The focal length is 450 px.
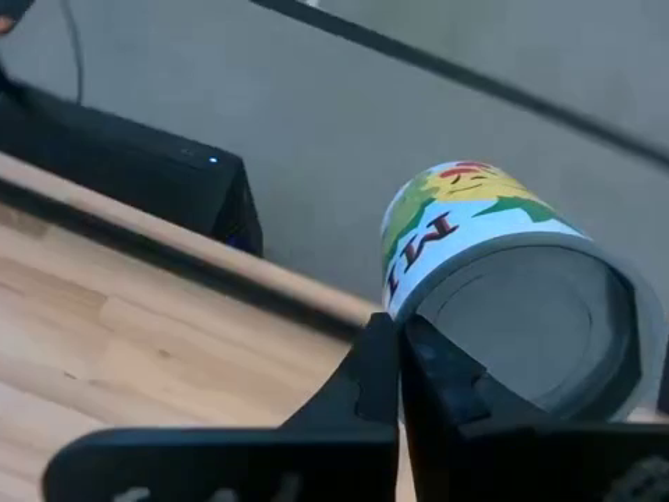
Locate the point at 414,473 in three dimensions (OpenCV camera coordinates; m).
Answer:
(0.016, 0.044, 0.087)

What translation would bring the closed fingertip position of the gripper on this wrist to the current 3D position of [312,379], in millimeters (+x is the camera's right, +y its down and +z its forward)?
(-34, 94, 286)

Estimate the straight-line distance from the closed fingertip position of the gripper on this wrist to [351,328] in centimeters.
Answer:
29.7

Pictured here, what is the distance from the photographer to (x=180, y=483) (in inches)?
1.42

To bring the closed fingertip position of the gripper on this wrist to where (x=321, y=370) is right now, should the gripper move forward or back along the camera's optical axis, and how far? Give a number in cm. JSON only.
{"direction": "forward", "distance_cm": 28.9}

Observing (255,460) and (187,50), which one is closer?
(255,460)

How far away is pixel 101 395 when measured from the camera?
0.380 meters

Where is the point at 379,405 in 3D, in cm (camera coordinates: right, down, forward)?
(0.6, 2.2, 6.3)

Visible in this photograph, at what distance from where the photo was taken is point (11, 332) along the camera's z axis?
39.1 cm

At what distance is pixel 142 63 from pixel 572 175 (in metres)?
1.486

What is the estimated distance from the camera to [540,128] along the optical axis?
1.559 m

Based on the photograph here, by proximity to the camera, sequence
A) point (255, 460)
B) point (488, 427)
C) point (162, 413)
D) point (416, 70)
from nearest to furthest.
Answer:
point (255, 460), point (488, 427), point (162, 413), point (416, 70)

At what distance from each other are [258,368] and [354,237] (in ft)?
3.250

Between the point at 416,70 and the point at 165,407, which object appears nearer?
the point at 165,407

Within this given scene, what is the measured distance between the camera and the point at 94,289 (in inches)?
16.00

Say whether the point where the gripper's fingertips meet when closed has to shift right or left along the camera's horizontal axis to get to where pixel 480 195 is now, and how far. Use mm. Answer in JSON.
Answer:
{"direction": "right", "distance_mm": 25}

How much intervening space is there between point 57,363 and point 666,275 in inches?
65.76

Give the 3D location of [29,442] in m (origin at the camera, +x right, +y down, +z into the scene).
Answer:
(-0.241, 0.152, 0.366)

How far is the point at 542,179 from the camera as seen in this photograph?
149.2 cm

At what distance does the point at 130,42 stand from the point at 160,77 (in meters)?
0.174

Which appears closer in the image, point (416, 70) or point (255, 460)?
point (255, 460)

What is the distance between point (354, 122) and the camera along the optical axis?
150.0cm

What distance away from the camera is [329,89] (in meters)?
1.532

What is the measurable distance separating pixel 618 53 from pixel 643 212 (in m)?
0.681

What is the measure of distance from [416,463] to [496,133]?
1.615 meters

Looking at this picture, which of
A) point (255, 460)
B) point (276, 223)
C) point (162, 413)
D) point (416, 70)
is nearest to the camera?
point (255, 460)

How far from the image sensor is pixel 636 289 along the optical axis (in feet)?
0.341
